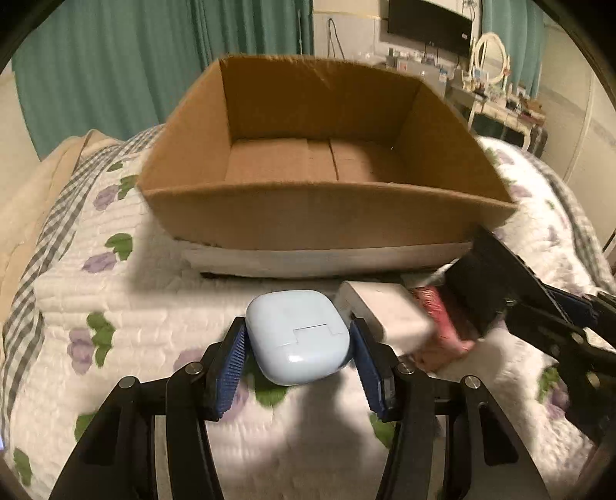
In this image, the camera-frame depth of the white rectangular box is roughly 11.8 cm.
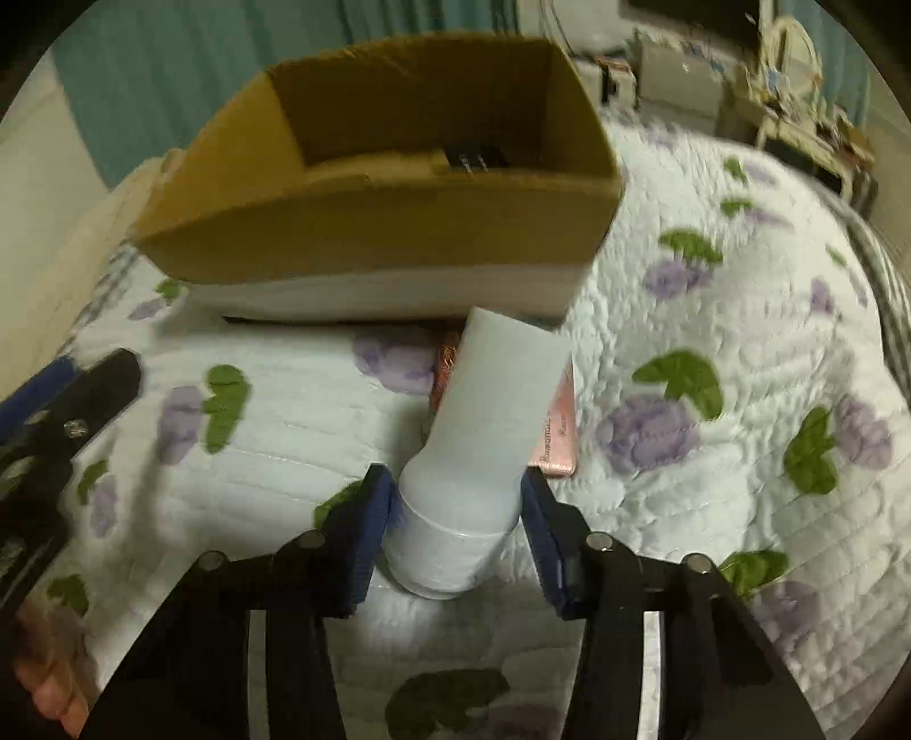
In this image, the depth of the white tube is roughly 10.2 cm.
